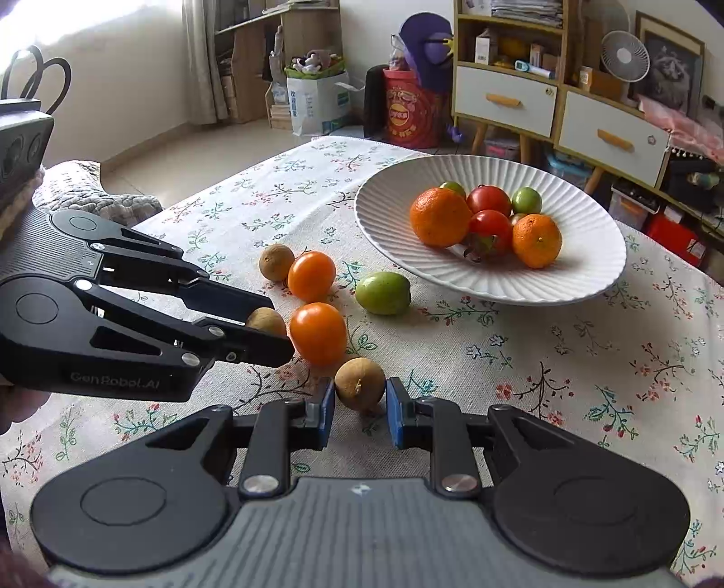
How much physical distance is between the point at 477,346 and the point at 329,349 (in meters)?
0.085

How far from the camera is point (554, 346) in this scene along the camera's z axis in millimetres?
184

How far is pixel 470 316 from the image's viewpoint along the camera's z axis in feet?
0.669

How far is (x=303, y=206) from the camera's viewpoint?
31.6 centimetres

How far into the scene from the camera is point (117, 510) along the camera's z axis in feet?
0.124

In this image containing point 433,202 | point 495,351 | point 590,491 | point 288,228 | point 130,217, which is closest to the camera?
point 590,491

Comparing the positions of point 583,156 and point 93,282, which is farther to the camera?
point 583,156

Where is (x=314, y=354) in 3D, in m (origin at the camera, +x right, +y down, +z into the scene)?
(-0.024, 0.025, 0.176)

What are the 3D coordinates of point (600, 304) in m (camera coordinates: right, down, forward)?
(0.184, -0.002, 0.209)

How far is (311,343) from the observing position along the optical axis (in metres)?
0.175

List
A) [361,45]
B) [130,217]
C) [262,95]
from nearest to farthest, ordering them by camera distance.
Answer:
[130,217]
[361,45]
[262,95]

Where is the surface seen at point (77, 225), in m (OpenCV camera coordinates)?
(-0.145, -0.042, 0.125)

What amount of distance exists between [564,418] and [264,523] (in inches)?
6.67

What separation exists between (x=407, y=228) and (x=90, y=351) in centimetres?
21.0

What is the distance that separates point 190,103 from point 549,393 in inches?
97.44

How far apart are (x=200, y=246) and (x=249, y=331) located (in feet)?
0.589

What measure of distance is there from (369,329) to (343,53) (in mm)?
1774

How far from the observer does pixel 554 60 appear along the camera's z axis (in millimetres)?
748

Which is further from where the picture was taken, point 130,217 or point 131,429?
point 130,217

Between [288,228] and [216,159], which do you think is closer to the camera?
[288,228]

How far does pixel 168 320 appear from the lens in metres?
0.115

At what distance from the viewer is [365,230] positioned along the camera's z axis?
0.203 metres

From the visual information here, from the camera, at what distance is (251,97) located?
5.833 ft
